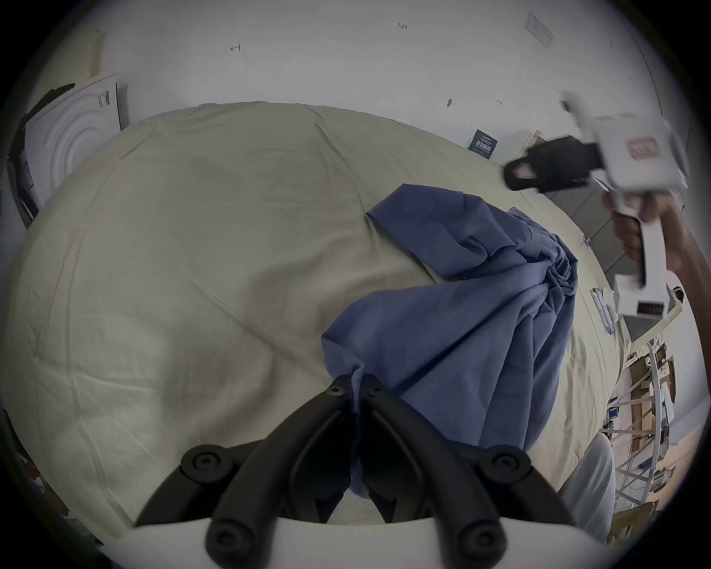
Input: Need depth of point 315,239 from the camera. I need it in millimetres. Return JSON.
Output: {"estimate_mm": 172}
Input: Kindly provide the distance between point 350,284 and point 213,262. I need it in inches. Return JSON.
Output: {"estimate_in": 4.2}
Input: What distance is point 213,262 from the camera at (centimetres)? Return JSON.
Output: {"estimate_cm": 13.6}
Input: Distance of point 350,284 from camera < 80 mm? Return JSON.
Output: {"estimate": false}
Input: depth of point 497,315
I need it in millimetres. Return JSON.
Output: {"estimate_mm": 149}
